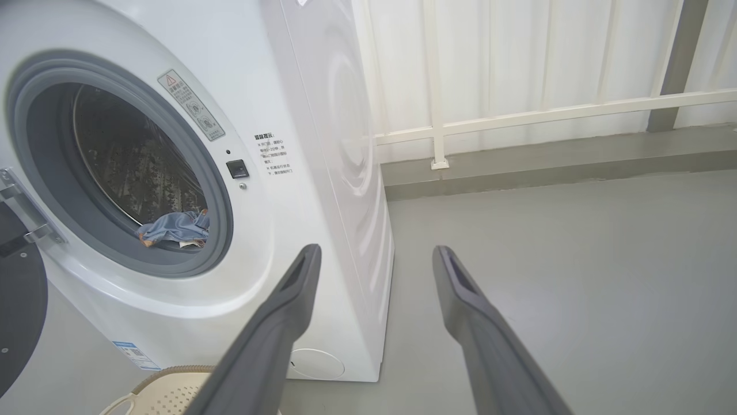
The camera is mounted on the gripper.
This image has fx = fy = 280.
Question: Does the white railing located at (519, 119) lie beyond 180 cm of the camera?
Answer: No

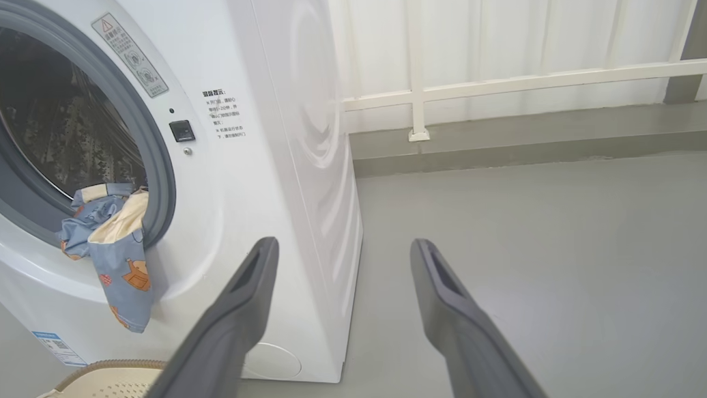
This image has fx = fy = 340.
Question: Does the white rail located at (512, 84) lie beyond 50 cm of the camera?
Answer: Yes

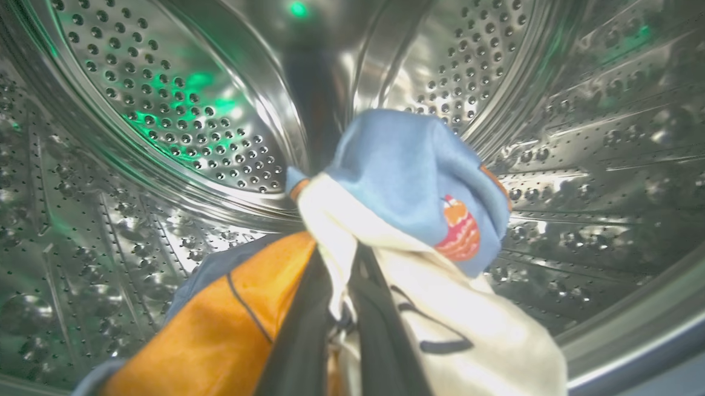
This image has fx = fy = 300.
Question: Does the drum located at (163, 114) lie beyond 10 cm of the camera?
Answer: Yes

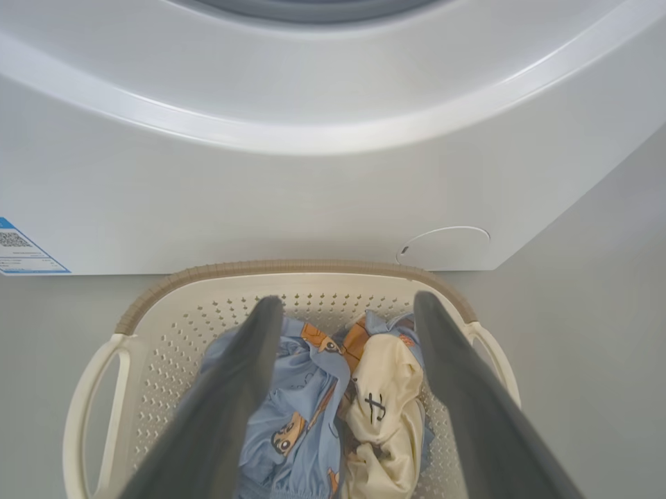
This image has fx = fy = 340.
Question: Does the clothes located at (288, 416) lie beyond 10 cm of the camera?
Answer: Yes

